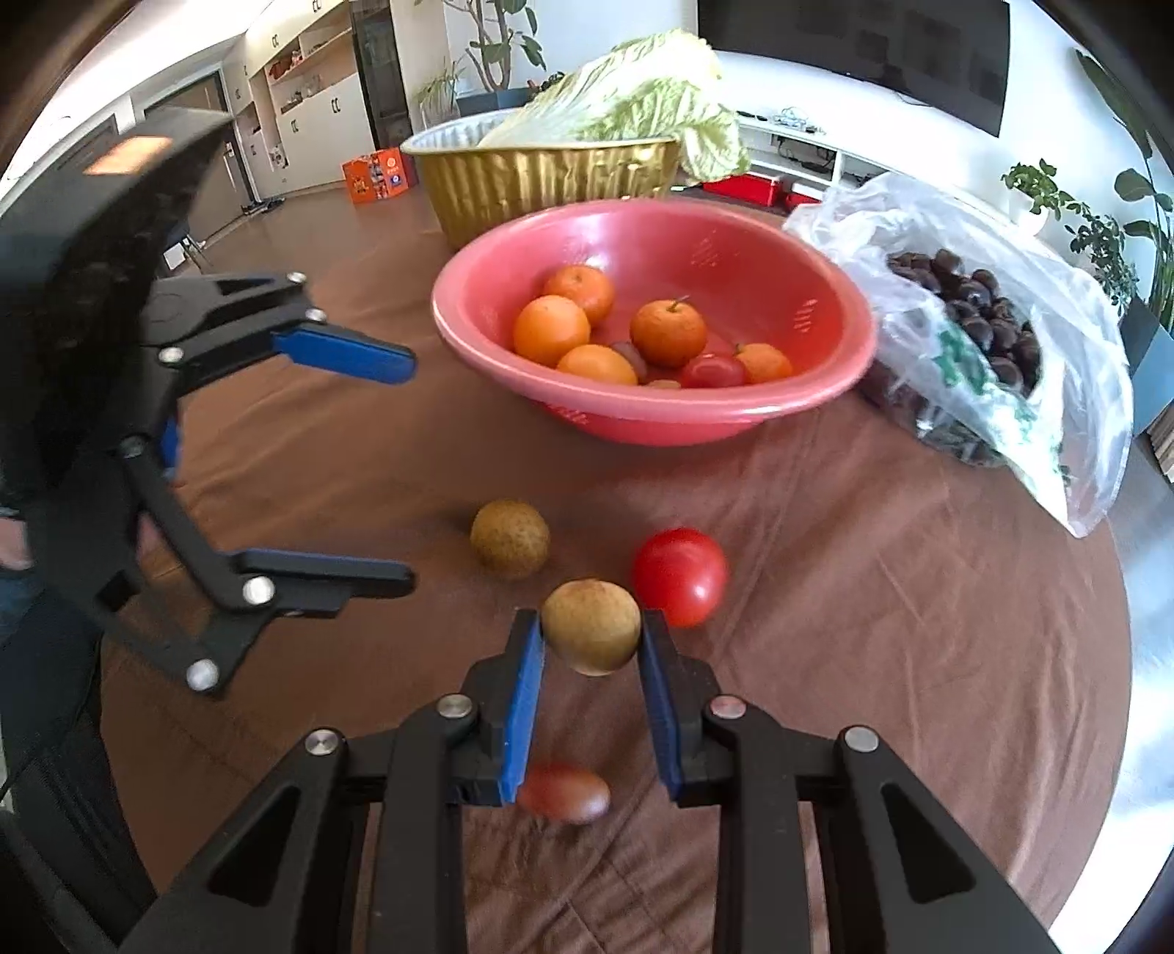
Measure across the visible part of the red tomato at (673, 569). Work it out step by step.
Actual size ≈ 2.9 cm
Opposite edges: (640, 547), (719, 601)
Size in pixels = sqrt((719 - 640)^2 + (601 - 547)^2) = 96 px
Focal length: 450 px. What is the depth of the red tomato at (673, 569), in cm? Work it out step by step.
Distance from the camera = focal length * actual size / size in pixels = 450 * 2.9 / 96 = 13.6 cm
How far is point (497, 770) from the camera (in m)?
0.07
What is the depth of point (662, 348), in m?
0.20
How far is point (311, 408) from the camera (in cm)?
21.7
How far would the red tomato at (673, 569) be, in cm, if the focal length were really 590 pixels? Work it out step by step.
Distance from the camera = focal length * actual size / size in pixels = 590 * 2.9 / 96 = 17.8 cm
